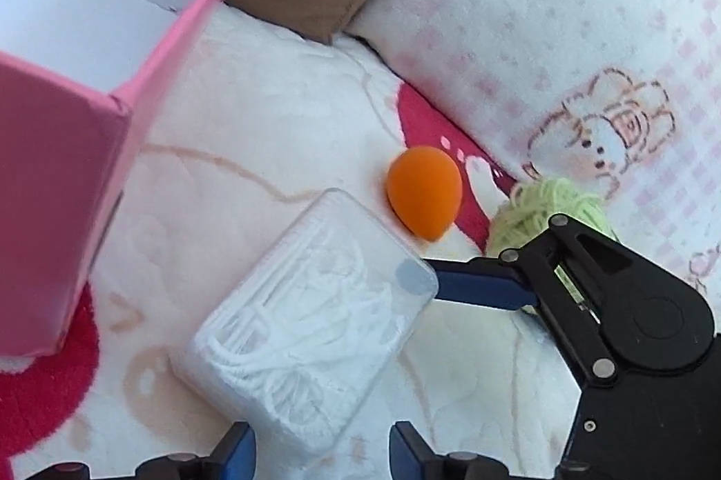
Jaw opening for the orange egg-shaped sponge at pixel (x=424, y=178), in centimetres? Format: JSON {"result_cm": 4.3}
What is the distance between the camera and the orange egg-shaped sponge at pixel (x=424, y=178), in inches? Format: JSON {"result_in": 9.8}
